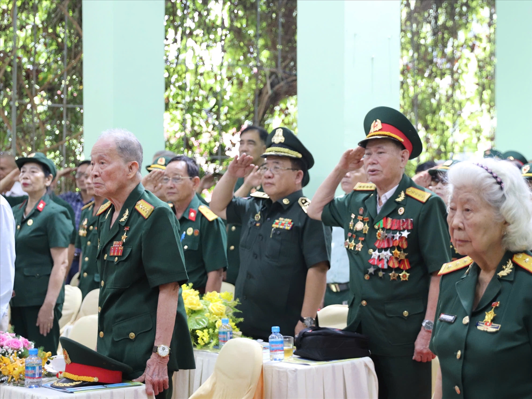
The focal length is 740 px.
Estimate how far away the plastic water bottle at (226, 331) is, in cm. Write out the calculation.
Edges: (221, 318), (221, 347)
Real size ~ 18.0 cm
Size in pixels = 347 - 318 = 29 px
Distance from the camera = focal length * real size / size in pixels = 740 * 18.0 / 29 = 459.3 cm
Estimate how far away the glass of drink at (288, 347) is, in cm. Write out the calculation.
Edges: (287, 335), (287, 358)
Real size ~ 13.4 cm
Size in pixels = 358 - 335 = 23 px
Distance from the camera = focal length * real size / size in pixels = 740 * 13.4 / 23 = 431.1 cm
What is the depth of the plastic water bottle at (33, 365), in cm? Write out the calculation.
Edges: (34, 347), (33, 387)
Real size ~ 18.8 cm
Size in pixels = sqrt((34 - 33)**2 + (387 - 347)**2) = 40 px
Distance from the camera = focal length * real size / size in pixels = 740 * 18.8 / 40 = 347.8 cm
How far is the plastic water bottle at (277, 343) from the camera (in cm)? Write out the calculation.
Edges: (275, 326), (277, 360)
Real size ~ 19.8 cm
Size in pixels = sqrt((277 - 275)**2 + (360 - 326)**2) = 34 px
Distance from the camera = focal length * real size / size in pixels = 740 * 19.8 / 34 = 430.9 cm
